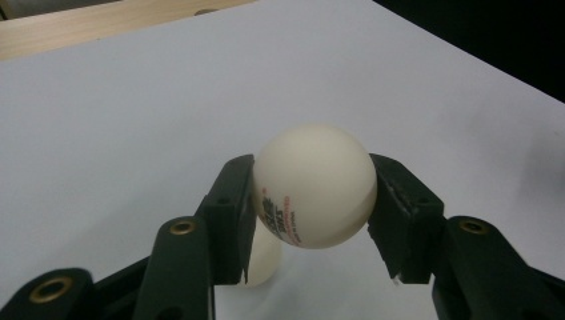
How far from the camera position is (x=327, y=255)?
189mm

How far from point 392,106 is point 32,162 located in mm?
310

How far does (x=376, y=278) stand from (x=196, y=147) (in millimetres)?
158

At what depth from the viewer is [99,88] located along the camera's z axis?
239 mm

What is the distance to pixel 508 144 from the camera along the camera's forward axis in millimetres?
306

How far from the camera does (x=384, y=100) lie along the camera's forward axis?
309 mm

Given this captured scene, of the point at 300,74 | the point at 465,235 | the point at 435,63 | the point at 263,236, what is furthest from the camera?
the point at 435,63

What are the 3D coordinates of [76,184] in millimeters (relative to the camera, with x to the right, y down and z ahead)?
(-133, 16, 185)

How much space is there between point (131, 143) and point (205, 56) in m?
0.129

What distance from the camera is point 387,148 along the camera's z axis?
0.867 ft

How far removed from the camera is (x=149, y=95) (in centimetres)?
24.6

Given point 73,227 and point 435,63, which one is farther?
point 435,63

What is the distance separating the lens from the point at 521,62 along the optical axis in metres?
0.594

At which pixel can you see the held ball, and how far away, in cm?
(315,184), 6.5 cm

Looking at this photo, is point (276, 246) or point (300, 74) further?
point (300, 74)

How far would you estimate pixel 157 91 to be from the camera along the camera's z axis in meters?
0.251

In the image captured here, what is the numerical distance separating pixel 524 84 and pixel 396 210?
0.465 m

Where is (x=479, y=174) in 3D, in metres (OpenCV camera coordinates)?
(0.183, 0.013, 0.268)
